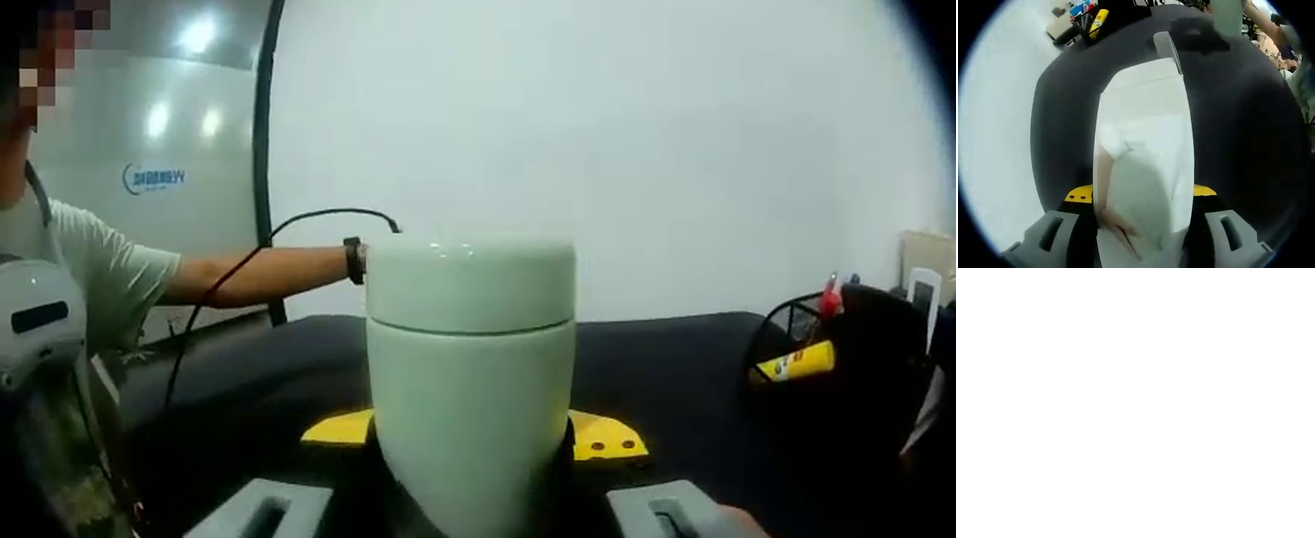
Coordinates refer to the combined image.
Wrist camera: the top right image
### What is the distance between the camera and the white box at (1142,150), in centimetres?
About 7.1 centimetres.

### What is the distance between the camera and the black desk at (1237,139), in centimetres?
About 10.8 centimetres.

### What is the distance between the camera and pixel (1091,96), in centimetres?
About 18.1 centimetres.

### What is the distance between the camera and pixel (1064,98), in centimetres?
About 20.6 centimetres.

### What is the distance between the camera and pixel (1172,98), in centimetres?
About 7.2 centimetres.

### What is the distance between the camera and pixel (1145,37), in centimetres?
About 19.3 centimetres.

